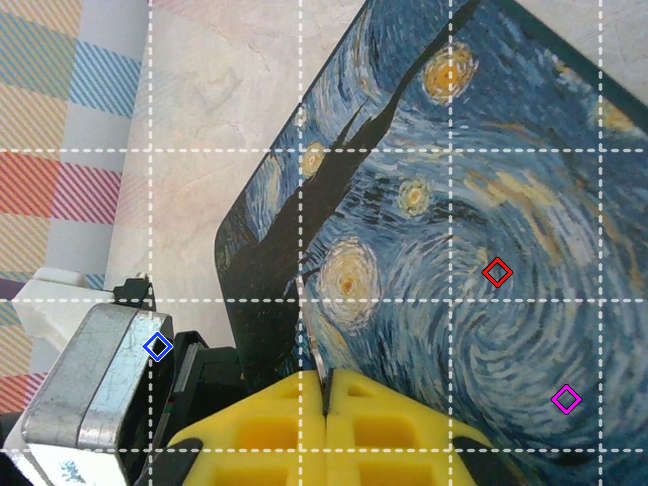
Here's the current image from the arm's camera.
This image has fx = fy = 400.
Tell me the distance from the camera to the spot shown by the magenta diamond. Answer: roughly 6.5 cm
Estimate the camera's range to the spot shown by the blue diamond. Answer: roughly 11.9 cm
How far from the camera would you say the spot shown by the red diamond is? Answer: roughly 7.6 cm
